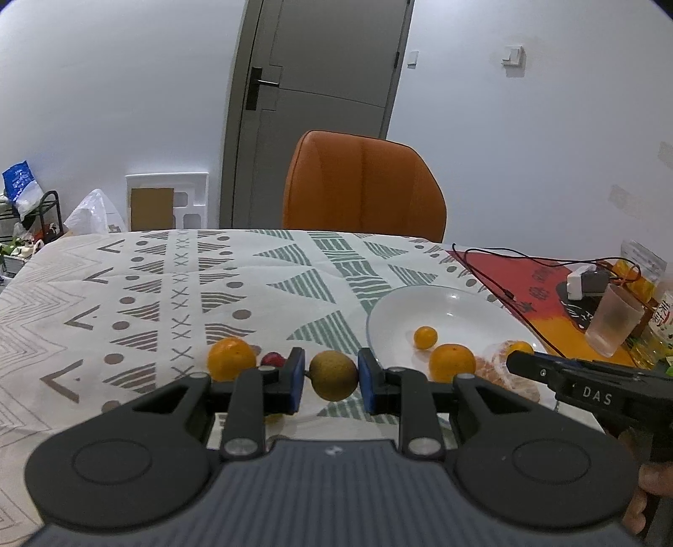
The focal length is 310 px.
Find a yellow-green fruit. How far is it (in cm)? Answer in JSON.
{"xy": [332, 373], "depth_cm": 13.4}
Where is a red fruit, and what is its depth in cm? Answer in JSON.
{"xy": [274, 356], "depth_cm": 24.7}
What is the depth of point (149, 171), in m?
1.378
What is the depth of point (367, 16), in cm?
126.3
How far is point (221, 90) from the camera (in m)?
1.296
